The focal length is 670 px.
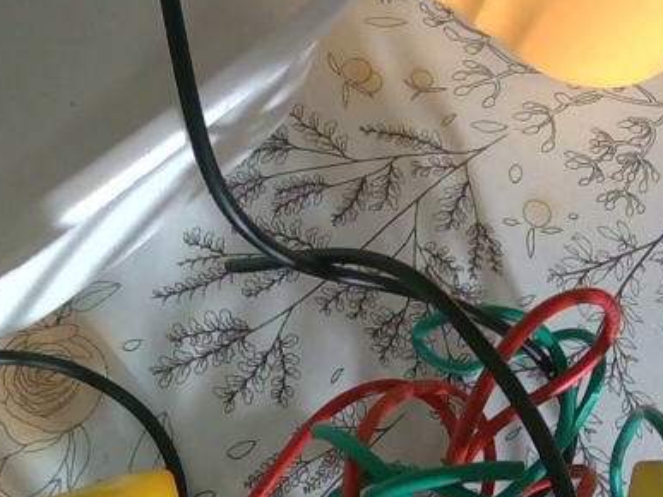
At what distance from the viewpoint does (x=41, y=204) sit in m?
0.11

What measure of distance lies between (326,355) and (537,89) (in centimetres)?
11.1

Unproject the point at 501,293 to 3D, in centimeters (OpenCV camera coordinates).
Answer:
(4.8, 1.3, 18.5)

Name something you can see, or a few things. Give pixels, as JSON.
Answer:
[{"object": "tangled cables", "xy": [480, 410]}]

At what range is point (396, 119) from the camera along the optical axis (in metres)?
0.20

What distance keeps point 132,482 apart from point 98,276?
87mm

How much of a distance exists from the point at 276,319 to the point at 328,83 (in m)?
0.07

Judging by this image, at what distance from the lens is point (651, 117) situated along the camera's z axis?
214 mm

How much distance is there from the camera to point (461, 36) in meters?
0.21

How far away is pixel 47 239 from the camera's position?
0.357ft

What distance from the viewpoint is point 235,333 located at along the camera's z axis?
171 millimetres

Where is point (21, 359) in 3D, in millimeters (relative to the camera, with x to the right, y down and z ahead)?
(-72, 26, 161)

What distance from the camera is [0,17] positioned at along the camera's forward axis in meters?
0.19

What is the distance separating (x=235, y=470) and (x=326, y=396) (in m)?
0.03

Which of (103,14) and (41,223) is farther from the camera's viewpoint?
(103,14)

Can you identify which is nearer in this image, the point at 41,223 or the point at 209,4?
the point at 41,223

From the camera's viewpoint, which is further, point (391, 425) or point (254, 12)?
point (254, 12)

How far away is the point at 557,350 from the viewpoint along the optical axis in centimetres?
16.9
